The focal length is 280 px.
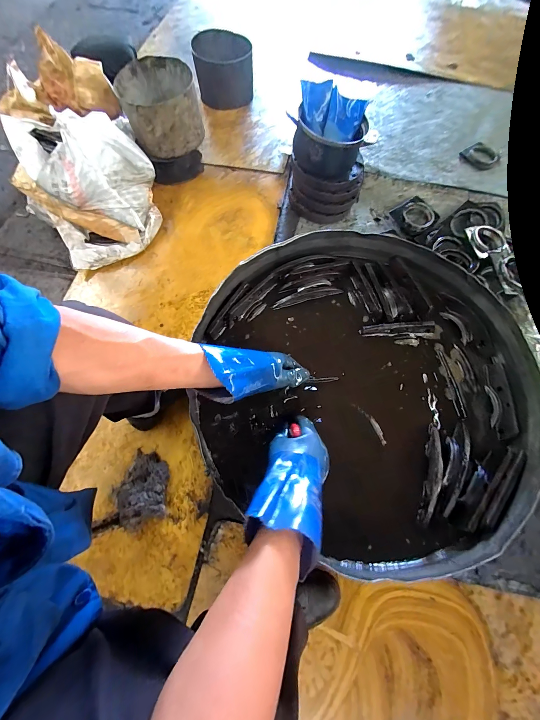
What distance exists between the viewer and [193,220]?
1.156 meters

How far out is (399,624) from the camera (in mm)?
691

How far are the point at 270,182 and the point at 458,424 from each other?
1203mm

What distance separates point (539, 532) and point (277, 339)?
822 millimetres

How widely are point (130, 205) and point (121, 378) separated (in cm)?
101.2

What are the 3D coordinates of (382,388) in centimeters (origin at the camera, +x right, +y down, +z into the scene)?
(20.7, 5.3, 51.4)

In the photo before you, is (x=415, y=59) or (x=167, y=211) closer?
(x=167, y=211)

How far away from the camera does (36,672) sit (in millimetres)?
306

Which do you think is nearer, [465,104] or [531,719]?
[531,719]

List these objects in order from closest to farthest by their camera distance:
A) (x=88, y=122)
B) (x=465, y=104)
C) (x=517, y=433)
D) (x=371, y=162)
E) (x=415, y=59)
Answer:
(x=517, y=433) < (x=88, y=122) < (x=371, y=162) < (x=465, y=104) < (x=415, y=59)

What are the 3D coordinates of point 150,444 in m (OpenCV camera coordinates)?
(-0.356, 0.252, 0.834)

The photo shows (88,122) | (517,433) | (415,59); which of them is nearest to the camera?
(517,433)

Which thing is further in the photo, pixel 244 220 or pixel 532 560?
pixel 244 220

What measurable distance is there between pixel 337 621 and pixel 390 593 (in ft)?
0.495

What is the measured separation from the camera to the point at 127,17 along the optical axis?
1.684 m

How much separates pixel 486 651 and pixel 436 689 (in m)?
0.149

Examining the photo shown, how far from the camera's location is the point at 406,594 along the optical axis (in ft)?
2.322

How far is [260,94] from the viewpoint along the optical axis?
143.8 cm

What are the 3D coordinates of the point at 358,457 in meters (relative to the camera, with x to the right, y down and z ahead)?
(0.154, 0.169, 0.486)

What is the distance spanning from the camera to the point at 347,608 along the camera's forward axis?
2.271 ft

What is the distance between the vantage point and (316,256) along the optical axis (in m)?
0.603

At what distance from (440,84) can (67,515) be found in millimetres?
2200

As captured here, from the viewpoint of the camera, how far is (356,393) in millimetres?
513
